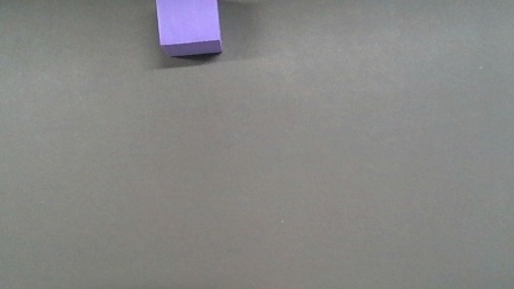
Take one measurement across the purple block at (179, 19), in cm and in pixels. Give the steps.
Actual size ≈ 5.9 cm
Opposite edges: (158, 21), (218, 16)
Size in the image = √((218 − 158)² + (21 − 16)²) = 60 px
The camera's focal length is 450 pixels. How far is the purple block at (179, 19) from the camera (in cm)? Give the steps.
Distance = focal length × actual size ÷ size in the image = 450 × 5.9 ÷ 60 = 44.2 cm
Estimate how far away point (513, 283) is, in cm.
53.1
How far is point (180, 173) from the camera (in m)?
0.519
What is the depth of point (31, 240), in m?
0.529
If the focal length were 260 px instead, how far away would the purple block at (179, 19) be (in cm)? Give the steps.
Distance = focal length × actual size ÷ size in the image = 260 × 5.9 ÷ 60 = 25.6 cm
